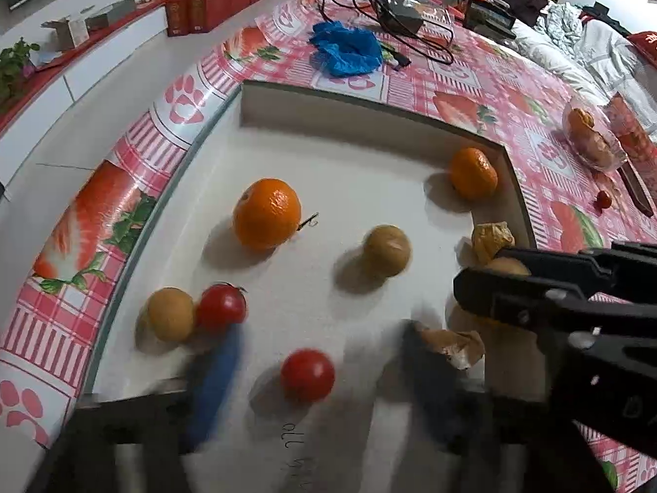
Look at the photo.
1. If the tan round fruit at [170, 308] stays put and the small red tomato at [307, 372] is nudged sideways toward it, is the small red tomato at [307, 372] nudged left or right?
left
2. To slide the small red tomato at [307, 372] toward the tan round fruit at [170, 308], which way should I push it, right or left, from the camera's view?
left
